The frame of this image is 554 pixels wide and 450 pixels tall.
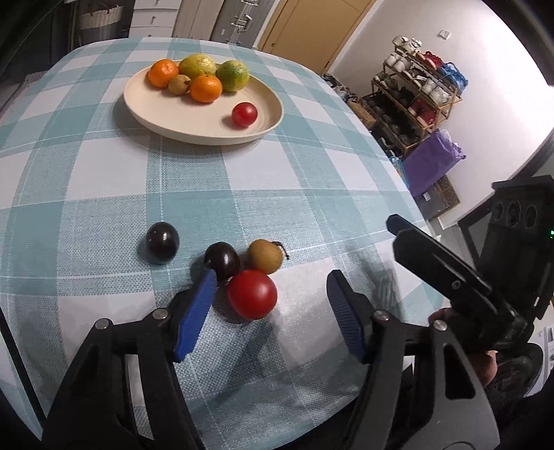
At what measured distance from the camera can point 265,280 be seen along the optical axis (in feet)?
0.451

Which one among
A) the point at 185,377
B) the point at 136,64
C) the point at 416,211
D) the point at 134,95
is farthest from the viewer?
the point at 416,211

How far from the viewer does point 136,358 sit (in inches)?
3.80

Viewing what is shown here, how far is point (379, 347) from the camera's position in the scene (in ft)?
0.185

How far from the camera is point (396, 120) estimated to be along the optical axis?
1.579 m

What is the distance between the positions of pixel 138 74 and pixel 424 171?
5.894 ft

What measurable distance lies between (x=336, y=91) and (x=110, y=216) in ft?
8.348

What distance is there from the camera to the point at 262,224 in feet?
0.643

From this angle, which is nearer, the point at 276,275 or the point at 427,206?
the point at 276,275

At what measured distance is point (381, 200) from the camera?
313 millimetres

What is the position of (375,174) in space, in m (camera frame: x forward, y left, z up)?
(0.352, -0.191, 0.077)

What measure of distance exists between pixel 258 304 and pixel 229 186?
0.390 feet

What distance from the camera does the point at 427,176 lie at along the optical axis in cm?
133.0

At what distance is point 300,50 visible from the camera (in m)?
2.100

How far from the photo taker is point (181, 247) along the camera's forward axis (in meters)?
0.154

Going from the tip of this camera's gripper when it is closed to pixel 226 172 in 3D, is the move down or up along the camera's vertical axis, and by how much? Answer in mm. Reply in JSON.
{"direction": "up", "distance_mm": 80}

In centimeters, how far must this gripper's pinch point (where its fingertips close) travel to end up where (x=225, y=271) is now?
3.2

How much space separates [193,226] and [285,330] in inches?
4.43

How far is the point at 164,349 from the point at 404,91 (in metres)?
2.199

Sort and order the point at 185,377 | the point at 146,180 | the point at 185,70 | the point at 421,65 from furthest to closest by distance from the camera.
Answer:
the point at 421,65
the point at 185,70
the point at 146,180
the point at 185,377

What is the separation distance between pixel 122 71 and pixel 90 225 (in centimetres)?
30.3

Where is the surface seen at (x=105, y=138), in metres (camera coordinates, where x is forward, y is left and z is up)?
(0.167, 0.180, 0.085)

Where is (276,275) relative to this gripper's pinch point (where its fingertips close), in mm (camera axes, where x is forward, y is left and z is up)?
(45, -4, -14)

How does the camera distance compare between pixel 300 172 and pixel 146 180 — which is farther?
pixel 300 172

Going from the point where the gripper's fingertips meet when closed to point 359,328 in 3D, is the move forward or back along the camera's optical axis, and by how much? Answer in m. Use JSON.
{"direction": "back", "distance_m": 0.062}

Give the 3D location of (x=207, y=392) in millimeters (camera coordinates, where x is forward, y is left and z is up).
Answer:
(104, 44, -121)
